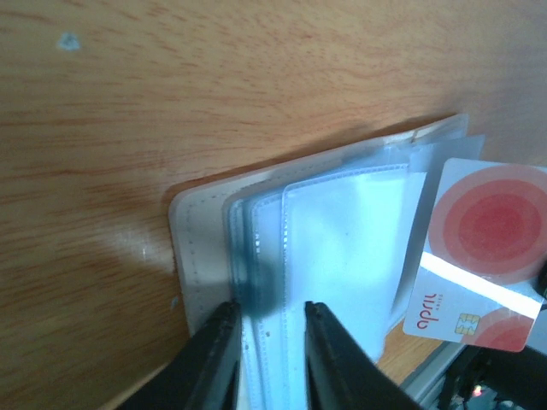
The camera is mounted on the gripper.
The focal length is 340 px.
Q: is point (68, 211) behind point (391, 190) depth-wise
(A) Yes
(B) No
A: (B)
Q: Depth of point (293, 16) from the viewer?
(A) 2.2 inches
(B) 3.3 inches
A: (B)
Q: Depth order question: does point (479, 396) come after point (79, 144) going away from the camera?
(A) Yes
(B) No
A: (A)
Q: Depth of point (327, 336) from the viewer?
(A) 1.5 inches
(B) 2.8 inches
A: (B)
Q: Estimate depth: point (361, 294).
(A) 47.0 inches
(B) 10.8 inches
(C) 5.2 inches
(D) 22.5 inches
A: (C)
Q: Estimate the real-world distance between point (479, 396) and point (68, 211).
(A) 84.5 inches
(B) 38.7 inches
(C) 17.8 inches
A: (C)
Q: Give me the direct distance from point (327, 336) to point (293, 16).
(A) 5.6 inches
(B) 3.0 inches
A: (B)
